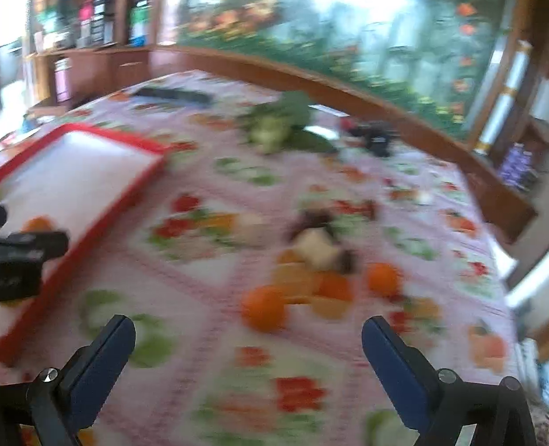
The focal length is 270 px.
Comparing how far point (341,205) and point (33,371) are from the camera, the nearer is point (33,371).
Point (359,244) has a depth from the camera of 11.9 inches.
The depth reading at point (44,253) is 4.2 inches.
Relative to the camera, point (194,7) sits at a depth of 41.4 inches.
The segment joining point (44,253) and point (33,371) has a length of 4.0 inches.
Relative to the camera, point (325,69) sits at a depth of 45.3 inches.
